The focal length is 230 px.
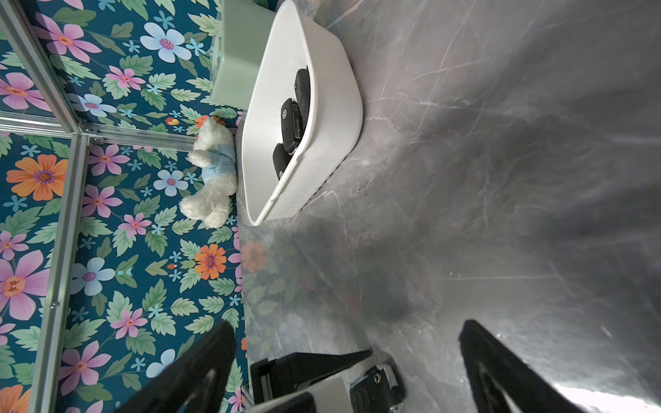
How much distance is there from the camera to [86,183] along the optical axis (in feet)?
2.15

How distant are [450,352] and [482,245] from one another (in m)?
0.07

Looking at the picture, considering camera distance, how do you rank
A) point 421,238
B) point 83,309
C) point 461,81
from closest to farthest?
point 461,81 < point 421,238 < point 83,309

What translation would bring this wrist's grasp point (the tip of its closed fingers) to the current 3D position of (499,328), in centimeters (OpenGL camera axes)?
(9.0, -1.8, -3.8)

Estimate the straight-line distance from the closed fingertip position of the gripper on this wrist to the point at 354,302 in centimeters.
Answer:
15.5

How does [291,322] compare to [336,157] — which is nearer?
[336,157]

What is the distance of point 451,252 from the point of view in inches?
6.15

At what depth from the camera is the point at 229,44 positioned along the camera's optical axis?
35.3cm

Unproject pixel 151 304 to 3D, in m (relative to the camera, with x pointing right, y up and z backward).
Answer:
(-0.531, -0.271, -0.649)

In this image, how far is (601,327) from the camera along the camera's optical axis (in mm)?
101

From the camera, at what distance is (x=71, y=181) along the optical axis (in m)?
0.61

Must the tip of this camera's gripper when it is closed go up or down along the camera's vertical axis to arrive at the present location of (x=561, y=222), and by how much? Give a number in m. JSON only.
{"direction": "up", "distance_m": 0.041}

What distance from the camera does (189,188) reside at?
0.79 metres

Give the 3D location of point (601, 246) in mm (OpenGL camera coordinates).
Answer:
(114, -19, -101)

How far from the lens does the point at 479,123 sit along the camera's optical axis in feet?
0.46

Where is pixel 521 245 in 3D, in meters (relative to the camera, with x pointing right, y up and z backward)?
(0.097, -0.022, -0.124)

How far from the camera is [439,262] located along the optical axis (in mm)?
164

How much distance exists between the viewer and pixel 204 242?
767 mm

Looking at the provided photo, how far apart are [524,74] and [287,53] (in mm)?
249

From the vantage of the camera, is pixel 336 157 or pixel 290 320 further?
pixel 290 320

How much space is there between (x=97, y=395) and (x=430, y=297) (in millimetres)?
836

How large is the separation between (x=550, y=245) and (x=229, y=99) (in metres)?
0.53

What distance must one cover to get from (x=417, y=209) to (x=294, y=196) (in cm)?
15.4

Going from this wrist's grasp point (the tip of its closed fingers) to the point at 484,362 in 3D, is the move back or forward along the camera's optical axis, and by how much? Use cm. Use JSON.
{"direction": "back", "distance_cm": 1.8}

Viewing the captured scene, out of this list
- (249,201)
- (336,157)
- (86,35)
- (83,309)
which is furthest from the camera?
(83,309)

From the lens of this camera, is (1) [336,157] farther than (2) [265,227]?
No

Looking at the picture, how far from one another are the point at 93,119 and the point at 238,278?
59.8 cm
